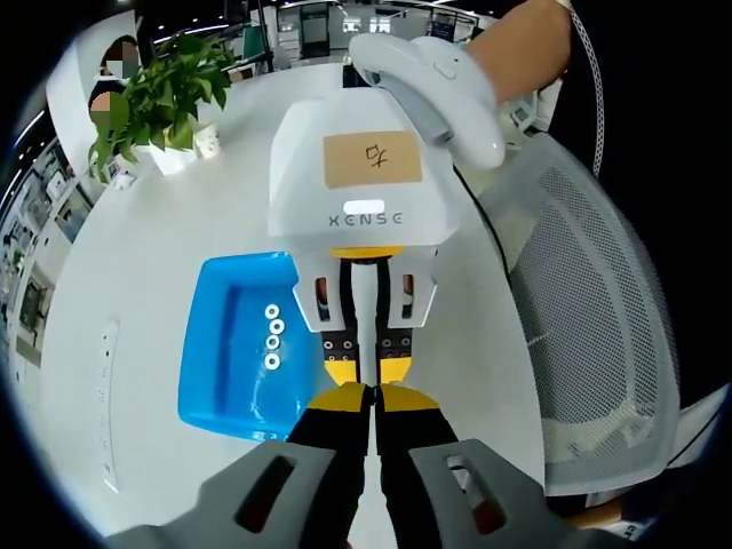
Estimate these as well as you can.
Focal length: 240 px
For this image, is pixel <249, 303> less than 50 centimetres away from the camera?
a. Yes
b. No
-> a
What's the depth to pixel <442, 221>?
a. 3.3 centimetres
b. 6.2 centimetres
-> b
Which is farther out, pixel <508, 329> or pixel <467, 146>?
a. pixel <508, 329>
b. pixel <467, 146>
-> a
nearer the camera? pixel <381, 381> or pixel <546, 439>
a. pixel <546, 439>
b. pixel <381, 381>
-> b
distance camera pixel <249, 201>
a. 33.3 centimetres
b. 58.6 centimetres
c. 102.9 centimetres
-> a
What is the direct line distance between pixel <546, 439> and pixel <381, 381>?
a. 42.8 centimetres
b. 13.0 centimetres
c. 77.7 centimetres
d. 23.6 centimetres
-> d
